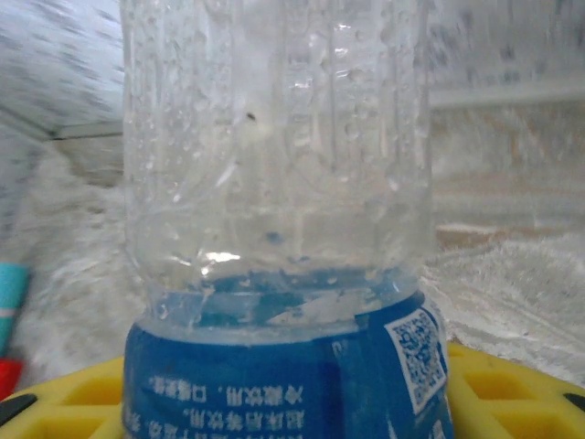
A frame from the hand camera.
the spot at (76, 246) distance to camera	485 mm
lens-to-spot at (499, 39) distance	285 mm
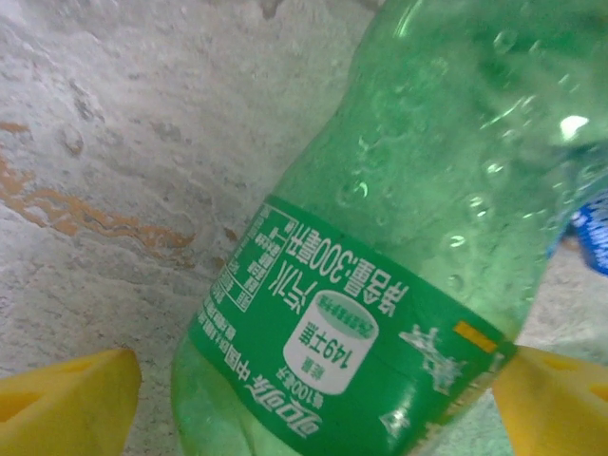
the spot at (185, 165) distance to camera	101 mm
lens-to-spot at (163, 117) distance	99 mm
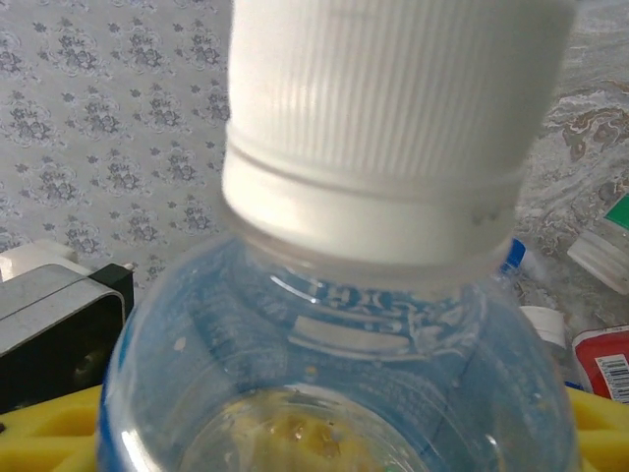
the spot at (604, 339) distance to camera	184 mm
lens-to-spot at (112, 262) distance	599 mm
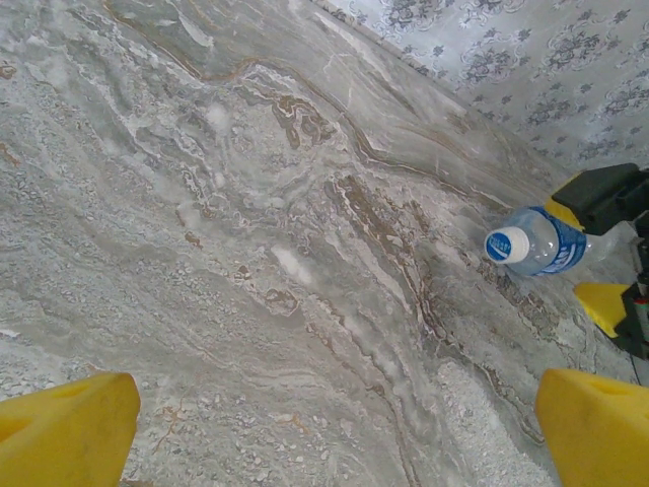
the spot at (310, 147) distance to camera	301 mm
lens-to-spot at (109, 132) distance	221 mm
